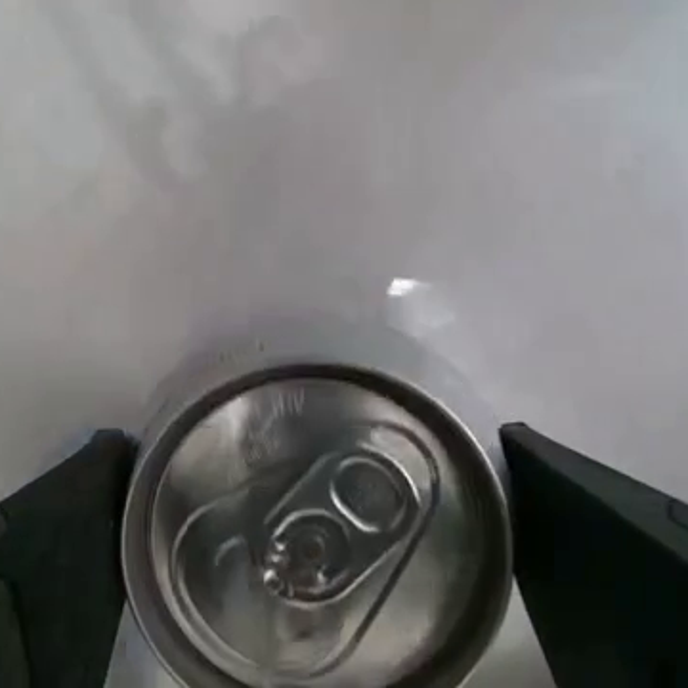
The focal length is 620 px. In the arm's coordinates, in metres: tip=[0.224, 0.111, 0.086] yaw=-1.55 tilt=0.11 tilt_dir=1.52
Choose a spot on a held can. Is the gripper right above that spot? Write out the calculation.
Held can: pixel (318, 526)
Going straight down, the gripper lands at: (316, 451)
Gap right in the picture ≈ 0.001 m
Gap up in the picture ≈ -0.004 m
Picture right, in the arm's axes = (cos(yaw), sin(yaw)) = (cos(-1.55), sin(-1.55)) = (0.021, -1.000)
Picture up, in the arm's axes = (-sin(yaw), cos(yaw)) = (1.000, 0.021)
Move = gap right · picture right + gap up · picture up = 0.001 · (0.021, -1.000) + (-0.004) · (1.000, 0.021) = (-0.004, -0.001) m
New position = tip + move = (0.224, 0.111) + (-0.004, -0.001) = (0.220, 0.110) m
Length of the move = √((-0.004)² + (-0.001)²) = 0.004 m
Lined up (within 0.02 m)? 0.004 < 0.02, so yes
